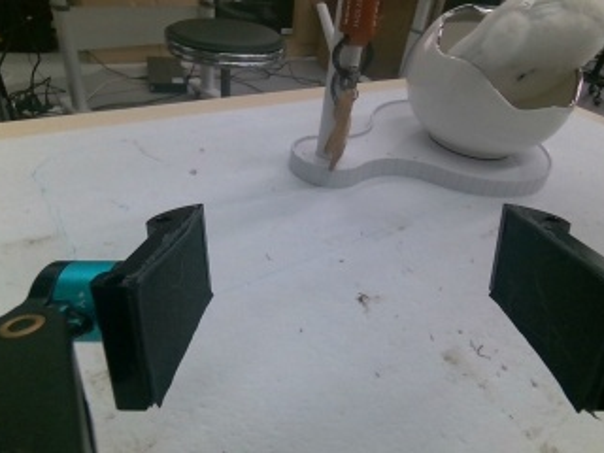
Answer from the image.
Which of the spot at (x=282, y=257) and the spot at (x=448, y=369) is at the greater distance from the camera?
spot at (x=282, y=257)
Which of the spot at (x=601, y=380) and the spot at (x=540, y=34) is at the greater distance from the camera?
spot at (x=540, y=34)
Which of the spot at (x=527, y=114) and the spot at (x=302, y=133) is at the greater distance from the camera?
spot at (x=302, y=133)
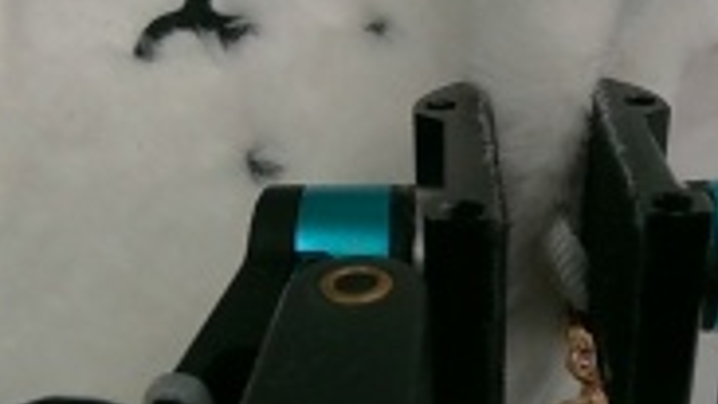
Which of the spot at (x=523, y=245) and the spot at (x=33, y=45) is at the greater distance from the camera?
spot at (x=33, y=45)
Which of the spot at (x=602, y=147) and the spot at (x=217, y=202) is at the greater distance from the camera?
spot at (x=217, y=202)
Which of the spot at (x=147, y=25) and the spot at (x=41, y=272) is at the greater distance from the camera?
spot at (x=147, y=25)
